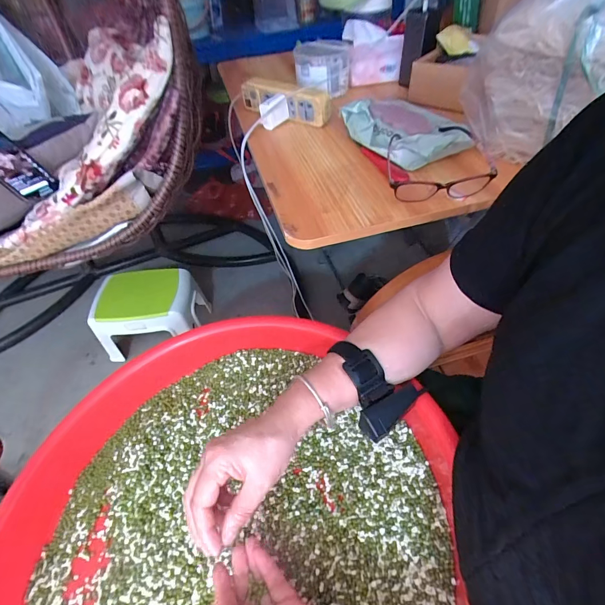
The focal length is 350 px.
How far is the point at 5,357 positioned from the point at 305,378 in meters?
1.28

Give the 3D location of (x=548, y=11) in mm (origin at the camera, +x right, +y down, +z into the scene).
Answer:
(283, -336, 403)

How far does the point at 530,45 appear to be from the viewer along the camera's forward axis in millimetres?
426

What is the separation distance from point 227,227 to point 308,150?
39.74 inches

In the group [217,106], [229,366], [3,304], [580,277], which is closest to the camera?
[580,277]

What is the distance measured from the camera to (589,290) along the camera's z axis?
0.21m

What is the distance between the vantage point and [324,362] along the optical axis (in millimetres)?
384

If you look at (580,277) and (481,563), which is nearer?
(580,277)

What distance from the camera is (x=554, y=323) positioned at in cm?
22.0

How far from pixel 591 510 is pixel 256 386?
396 mm

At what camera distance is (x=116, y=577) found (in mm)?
377

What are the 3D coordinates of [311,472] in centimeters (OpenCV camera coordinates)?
(1.1, 20.2, 41.7)

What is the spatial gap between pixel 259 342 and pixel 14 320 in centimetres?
131.3

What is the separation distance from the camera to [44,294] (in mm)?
1366

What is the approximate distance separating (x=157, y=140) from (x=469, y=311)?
0.56m

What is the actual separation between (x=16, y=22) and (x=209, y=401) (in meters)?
1.52

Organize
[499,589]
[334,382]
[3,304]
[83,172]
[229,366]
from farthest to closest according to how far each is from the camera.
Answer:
[3,304] → [83,172] → [229,366] → [334,382] → [499,589]

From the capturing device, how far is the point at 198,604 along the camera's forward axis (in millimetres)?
349

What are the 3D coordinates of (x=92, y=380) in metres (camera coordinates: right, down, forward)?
(-0.690, 0.257, 1.150)

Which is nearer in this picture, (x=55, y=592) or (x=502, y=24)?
(x=55, y=592)

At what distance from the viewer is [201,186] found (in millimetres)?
1626

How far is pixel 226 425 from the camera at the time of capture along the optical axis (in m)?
0.48
